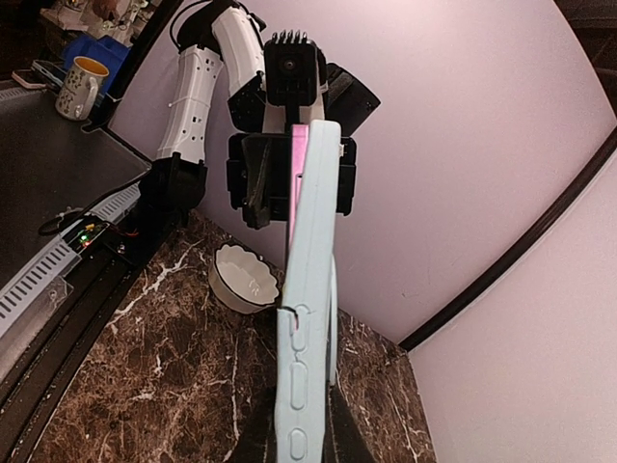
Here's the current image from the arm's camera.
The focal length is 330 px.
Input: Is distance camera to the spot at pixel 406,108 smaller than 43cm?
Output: nope
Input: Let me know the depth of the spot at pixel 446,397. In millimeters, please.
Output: 699mm
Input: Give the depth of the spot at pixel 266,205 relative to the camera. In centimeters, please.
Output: 24.3cm
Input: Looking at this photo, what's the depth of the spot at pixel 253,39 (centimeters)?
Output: 39.7cm
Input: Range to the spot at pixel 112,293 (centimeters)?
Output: 38.9cm
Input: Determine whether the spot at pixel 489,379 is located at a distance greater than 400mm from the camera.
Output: yep
